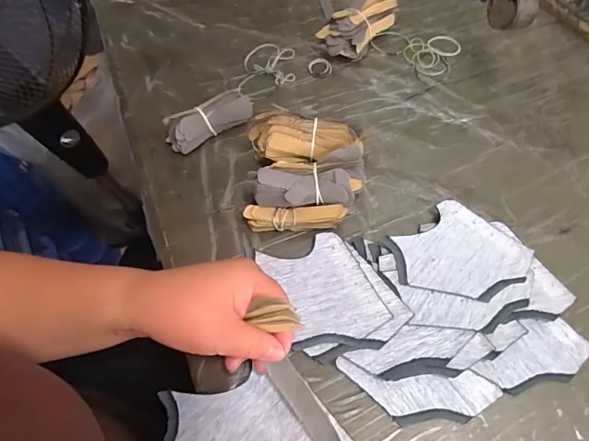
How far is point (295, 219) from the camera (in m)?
0.397
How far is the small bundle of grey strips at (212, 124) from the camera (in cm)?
46.9
